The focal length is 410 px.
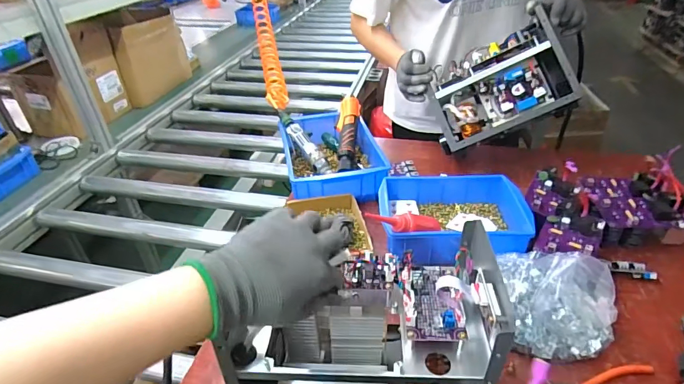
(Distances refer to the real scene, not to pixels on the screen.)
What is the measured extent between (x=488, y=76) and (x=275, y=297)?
72.4cm

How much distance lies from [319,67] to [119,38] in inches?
33.20

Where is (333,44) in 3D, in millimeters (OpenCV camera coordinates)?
(-54, -924, 2544)

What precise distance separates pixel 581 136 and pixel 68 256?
2.480 m

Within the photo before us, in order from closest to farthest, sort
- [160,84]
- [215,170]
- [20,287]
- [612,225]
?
[612,225] → [20,287] → [215,170] → [160,84]

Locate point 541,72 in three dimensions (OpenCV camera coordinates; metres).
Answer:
(0.415, -0.248, 0.850)

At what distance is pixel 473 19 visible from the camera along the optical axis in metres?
0.951

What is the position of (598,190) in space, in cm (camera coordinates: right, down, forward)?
(49.5, -0.3, 78.6)

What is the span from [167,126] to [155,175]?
917 millimetres

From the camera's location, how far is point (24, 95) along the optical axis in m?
1.207

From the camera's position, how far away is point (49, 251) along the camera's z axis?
1504 mm

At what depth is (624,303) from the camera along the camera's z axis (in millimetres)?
634

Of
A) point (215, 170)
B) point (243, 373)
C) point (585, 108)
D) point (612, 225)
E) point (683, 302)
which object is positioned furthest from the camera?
point (585, 108)

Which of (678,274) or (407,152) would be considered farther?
(407,152)

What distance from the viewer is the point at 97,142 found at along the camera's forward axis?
117.0 cm

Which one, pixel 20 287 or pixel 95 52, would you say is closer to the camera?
pixel 20 287

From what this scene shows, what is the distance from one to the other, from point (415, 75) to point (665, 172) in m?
0.485

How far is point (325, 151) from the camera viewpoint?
40.15 inches

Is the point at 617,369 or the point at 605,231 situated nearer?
the point at 617,369

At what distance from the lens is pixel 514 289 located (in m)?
0.609

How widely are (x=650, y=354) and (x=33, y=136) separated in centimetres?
168.1

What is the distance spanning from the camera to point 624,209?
0.716 meters

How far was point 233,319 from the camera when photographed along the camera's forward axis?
0.316 metres
